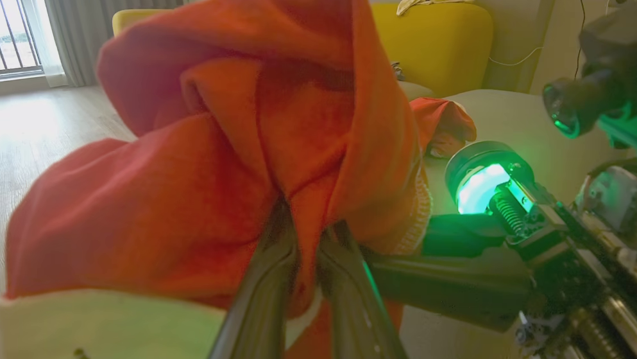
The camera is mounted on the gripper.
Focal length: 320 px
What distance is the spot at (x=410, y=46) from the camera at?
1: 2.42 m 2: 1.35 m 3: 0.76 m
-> 2
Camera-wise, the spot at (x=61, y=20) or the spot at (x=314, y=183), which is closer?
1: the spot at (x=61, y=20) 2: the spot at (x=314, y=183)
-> 2
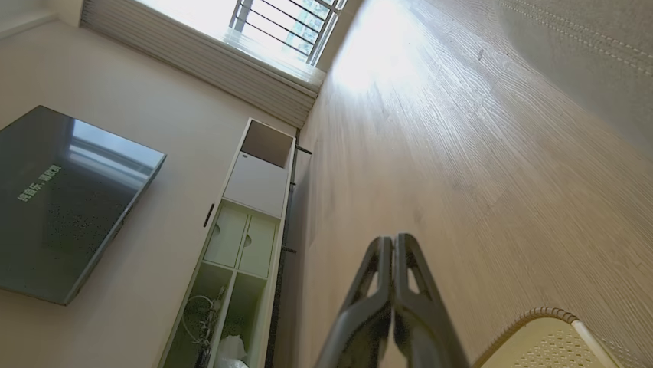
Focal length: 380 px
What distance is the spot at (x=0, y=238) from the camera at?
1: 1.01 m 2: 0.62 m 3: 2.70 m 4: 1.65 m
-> 4
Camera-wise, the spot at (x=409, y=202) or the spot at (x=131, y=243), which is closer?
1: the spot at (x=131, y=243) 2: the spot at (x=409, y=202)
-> 2
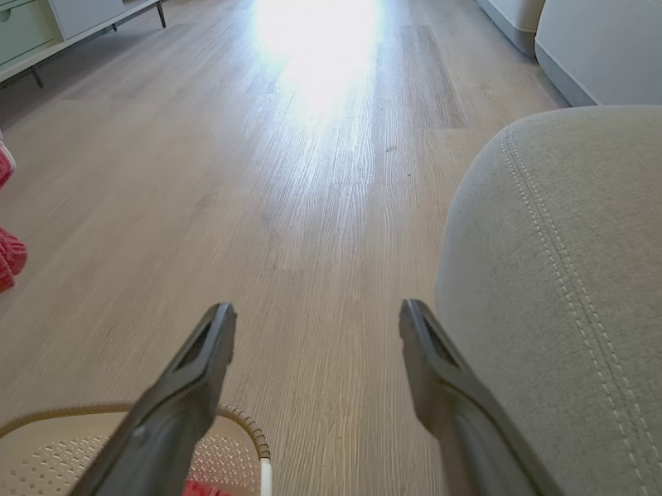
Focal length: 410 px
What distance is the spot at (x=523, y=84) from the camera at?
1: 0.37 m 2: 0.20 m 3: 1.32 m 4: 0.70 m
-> 3
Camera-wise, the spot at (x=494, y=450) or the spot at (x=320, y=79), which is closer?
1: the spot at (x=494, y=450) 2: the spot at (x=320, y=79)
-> 1
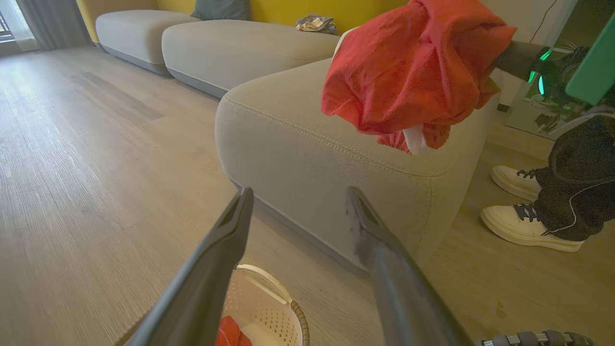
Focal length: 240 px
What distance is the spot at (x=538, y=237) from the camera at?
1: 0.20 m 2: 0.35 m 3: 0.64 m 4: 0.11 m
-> 3
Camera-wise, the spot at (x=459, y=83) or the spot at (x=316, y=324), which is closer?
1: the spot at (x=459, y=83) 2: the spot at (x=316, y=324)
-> 1
